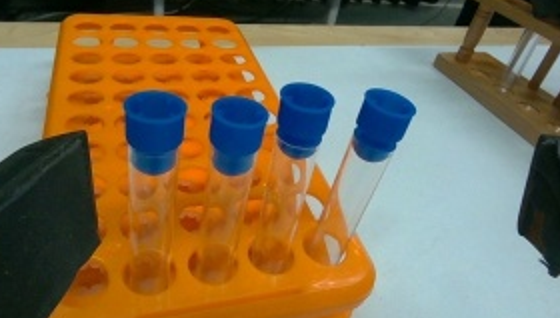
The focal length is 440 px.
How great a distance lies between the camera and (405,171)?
0.305m

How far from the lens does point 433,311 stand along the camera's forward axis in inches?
8.66

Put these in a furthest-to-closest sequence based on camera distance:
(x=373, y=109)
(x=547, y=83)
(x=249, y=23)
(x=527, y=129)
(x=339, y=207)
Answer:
1. (x=249, y=23)
2. (x=547, y=83)
3. (x=527, y=129)
4. (x=339, y=207)
5. (x=373, y=109)

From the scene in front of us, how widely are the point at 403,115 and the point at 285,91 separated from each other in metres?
0.036

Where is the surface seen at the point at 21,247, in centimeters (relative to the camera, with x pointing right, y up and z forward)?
(-3.9, -1.3, 6.4)

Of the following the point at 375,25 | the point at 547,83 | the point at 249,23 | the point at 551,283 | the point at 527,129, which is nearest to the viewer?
the point at 551,283

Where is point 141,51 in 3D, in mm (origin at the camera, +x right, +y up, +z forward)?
(-89, 69, 270)

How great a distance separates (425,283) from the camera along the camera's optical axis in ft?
0.763

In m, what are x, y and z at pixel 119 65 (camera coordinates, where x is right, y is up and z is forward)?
(-0.096, 0.056, 0.253)

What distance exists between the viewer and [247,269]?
161 millimetres

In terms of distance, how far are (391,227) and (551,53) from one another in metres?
0.256

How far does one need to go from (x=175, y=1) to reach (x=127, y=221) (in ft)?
6.663

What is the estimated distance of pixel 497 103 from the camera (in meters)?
0.387

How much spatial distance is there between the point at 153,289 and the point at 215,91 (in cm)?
13.4

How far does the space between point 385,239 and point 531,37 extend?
0.247 m

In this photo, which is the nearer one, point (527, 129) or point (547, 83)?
point (527, 129)

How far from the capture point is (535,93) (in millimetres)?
406

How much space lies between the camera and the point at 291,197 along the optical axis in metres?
0.146

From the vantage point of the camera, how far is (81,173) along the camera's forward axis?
79 millimetres

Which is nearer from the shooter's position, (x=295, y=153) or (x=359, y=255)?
(x=295, y=153)

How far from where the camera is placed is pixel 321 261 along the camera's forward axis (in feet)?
0.554

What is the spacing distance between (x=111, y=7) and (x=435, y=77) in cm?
146.4

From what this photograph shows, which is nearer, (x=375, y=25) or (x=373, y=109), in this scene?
(x=373, y=109)
